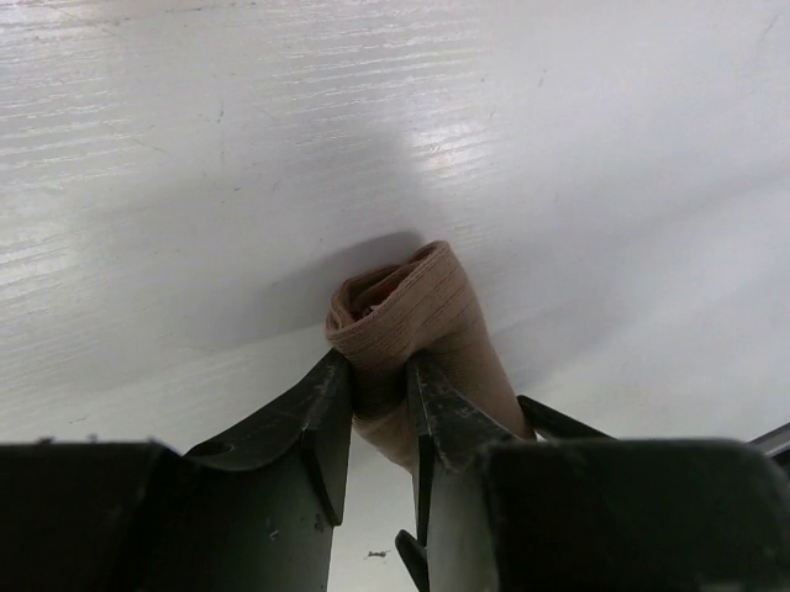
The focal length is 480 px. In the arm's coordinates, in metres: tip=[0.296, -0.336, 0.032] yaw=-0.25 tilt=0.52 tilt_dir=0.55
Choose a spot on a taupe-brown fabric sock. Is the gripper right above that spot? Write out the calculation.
Taupe-brown fabric sock: at (393, 311)
Spot straight below the gripper: (379, 355)
Offset right in the picture ≈ 0.002 m
Offset up in the picture ≈ 0.020 m
Picture right, in the arm's axes = (cos(yaw), sin(yaw)) = (cos(-0.25), sin(-0.25)) = (0.969, -0.247)
Picture up, in the arm's axes = (-sin(yaw), cos(yaw)) = (0.247, 0.969)
Move = offset right * picture right + offset up * picture up = 0.002 * (0.969, -0.247) + 0.020 * (0.247, 0.969) = (0.007, 0.019) m
New position = tip + move = (0.296, -0.336) + (0.007, 0.019) = (0.303, -0.317) m
Length of the move = sqrt(0.007^2 + 0.019^2) = 0.02025 m
Lined up (within 0.02 m)? 0.02025 >= 0.02, so no
